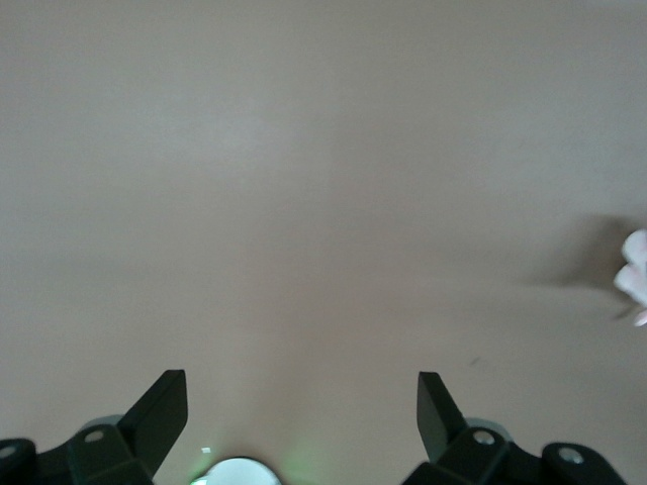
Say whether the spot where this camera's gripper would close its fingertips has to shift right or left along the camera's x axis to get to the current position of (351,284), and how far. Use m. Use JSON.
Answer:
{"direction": "right", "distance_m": 0.051}

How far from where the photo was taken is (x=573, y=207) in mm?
608

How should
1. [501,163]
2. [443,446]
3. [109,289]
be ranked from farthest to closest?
[109,289], [501,163], [443,446]

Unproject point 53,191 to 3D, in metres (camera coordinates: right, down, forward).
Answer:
(-0.471, -0.095, 0.668)

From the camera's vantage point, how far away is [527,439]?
26.57 inches

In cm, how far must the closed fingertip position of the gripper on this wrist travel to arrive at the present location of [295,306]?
50.8

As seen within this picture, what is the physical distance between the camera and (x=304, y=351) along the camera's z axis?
0.680m

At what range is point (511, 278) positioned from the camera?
633 millimetres

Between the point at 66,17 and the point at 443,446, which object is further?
the point at 66,17

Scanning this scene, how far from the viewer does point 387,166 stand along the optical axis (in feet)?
2.033

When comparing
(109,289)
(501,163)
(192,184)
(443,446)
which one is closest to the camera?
(443,446)

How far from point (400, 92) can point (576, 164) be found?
0.292 m

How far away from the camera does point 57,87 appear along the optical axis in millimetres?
638

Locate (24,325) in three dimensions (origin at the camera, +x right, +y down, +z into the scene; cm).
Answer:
(-55.5, 14.5, 71.4)

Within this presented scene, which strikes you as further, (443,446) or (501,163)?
(501,163)

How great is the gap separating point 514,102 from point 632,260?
0.977 feet

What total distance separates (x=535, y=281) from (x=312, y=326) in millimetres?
373

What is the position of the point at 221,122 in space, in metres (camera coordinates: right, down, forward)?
(-0.168, -0.200, 0.628)

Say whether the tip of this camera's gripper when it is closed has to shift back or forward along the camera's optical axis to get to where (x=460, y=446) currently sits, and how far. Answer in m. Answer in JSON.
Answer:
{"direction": "back", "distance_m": 0.059}

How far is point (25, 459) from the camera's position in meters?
0.102

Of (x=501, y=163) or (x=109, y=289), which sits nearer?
(x=501, y=163)

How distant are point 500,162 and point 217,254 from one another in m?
0.481

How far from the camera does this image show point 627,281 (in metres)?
0.596

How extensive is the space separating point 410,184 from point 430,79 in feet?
0.526

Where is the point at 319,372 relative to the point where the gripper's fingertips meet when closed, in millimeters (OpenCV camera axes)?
(-1, 157, 520)

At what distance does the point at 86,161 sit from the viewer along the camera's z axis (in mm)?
655

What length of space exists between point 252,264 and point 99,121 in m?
0.344
